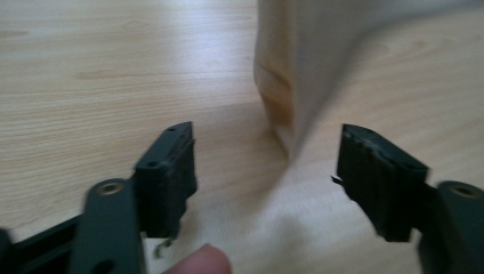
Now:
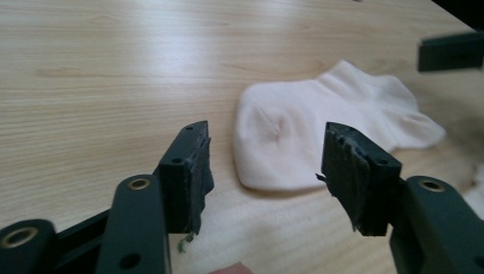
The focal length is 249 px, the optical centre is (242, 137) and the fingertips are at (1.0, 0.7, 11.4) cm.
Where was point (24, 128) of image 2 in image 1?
[68, 124]
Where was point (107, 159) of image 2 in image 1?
[137, 149]
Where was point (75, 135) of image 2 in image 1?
[110, 129]
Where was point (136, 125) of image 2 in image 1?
[162, 118]
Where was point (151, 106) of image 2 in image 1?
[176, 101]
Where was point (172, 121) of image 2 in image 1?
[195, 114]
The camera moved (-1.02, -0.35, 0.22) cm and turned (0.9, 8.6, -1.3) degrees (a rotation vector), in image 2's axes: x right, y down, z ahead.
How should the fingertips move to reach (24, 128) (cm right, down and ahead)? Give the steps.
Same point in image 1: (68, 124)
Lens distortion: small
Without the rotation = (68, 124) rotated by (-0.9, -8.6, 1.3) degrees = (6, 122)
Shift in x = 6 - 24 = -18 px
Pixels from centre = 6 - 242 = -236 px
Depth = (focal length * move right - pixels from centre * move ahead) / shift = (249 * (-1.02) - (-236) * 0.22) / (-18) = (-253.98 - (-51.92)) / (-18) = -202.06 / (-18) = 11.2 cm
Right of the camera = (x - centre x) * depth / focal length = (24 - 242) * 11.2 / 249 = -9.8 cm
Down from the camera = (y - centre y) * depth / focal length = (128 - 137) * 11.2 / 249 = -0.4 cm
From the fingertips = (right, down, depth) - fingertips = (-9.8, -0.4, 11.2) - (1.0, 0.7, 11.4) = (-10.8, -1.1, -0.2) cm
Between the fingers? no
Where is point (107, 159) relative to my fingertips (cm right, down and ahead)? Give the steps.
Same point in image 1: (137, 149)
Lens distortion: small
Without the rotation = (137, 149) rotated by (-0.9, -8.6, 1.3) degrees = (89, 151)
Shift in x = 89 - 107 = -18 px
Pixels from centre = 89 - 242 = -153 px
Depth = (focal length * move right - pixels from centre * move ahead) / shift = (249 * (-1.02) - (-153) * 0.22) / (-18) = (-253.98 - (-33.66)) / (-18) = -220.32 / (-18) = 12.2 cm
Right of the camera = (x - centre x) * depth / focal length = (107 - 242) * 12.2 / 249 = -6.6 cm
Down from the camera = (y - centre y) * depth / focal length = (159 - 137) * 12.2 / 249 = 1.1 cm
From the fingertips = (right, down, depth) - fingertips = (-6.6, 1.1, 12.2) - (1.0, 0.7, 11.4) = (-7.6, 0.4, 0.8) cm
Between the fingers? no
